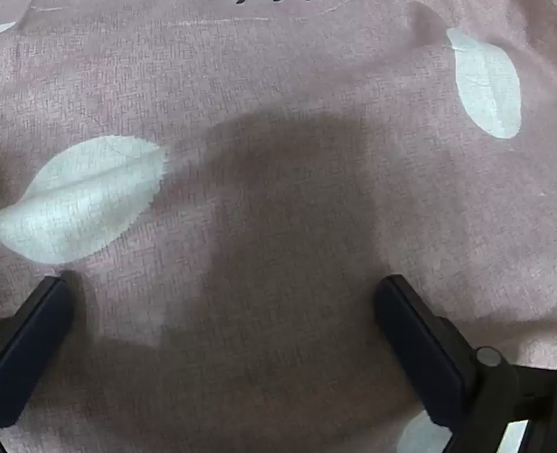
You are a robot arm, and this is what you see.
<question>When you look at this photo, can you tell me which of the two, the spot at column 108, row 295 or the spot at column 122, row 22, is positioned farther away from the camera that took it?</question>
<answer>The spot at column 122, row 22</answer>
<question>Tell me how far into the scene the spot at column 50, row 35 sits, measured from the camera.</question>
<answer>15.0 centimetres</answer>
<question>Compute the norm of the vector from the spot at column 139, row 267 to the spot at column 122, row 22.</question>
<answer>14.9 centimetres</answer>
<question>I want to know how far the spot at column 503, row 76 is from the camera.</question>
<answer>15.9 centimetres</answer>
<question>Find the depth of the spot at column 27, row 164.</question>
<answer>11.2 centimetres</answer>
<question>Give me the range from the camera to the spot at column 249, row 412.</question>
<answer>8.9 centimetres</answer>
